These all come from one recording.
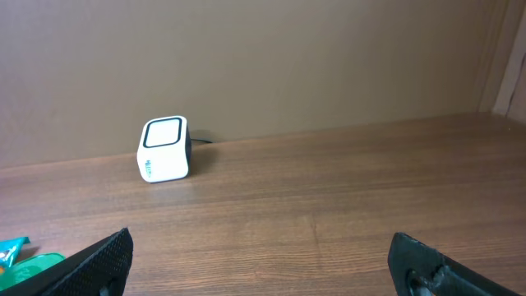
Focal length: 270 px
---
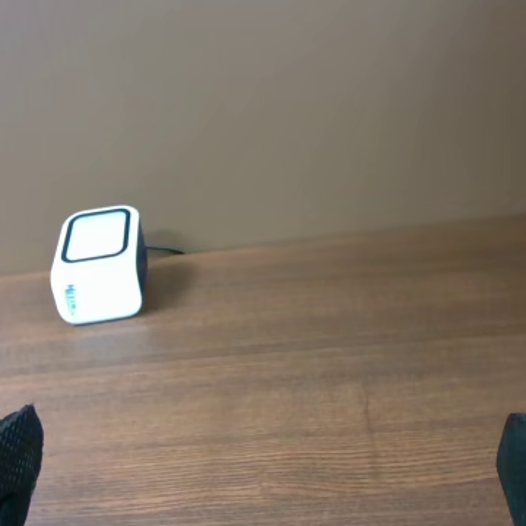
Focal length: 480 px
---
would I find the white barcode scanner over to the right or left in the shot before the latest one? left
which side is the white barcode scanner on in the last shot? left
